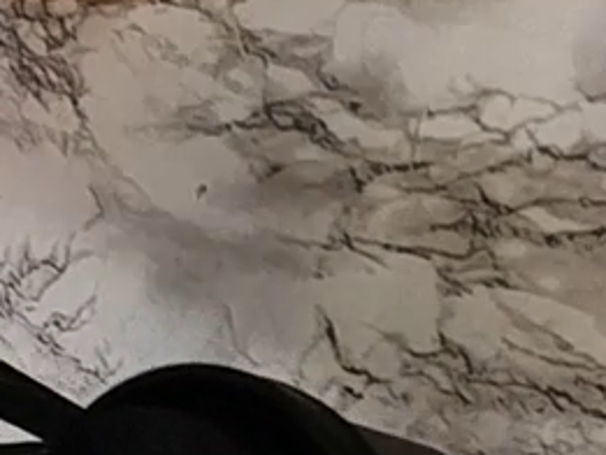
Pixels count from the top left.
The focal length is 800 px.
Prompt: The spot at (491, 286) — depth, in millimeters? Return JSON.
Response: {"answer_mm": 234}

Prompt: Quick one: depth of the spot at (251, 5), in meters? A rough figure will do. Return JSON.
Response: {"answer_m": 0.31}

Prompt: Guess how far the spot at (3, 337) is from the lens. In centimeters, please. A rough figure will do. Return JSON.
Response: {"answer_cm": 34}

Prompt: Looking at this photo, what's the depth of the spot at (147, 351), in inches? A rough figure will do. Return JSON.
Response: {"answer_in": 12}

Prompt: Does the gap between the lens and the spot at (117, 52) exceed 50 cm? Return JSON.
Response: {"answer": false}

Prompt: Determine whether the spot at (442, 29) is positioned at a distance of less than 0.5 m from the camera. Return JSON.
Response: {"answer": true}

